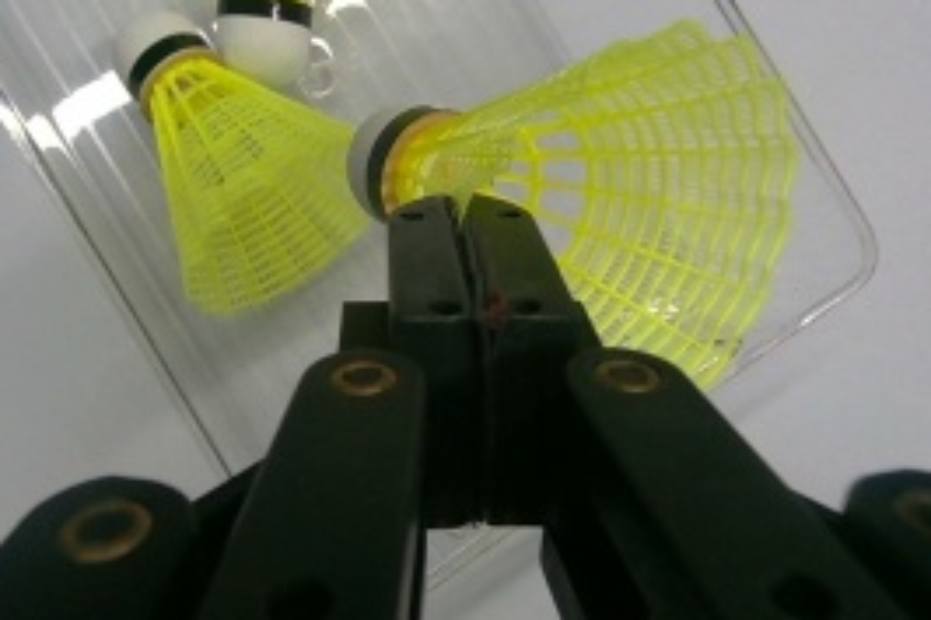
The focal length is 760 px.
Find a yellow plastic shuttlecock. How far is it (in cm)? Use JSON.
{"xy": [267, 215], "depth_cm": 22.2}
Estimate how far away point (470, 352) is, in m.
0.087
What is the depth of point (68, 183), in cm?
22.2
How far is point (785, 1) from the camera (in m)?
0.269
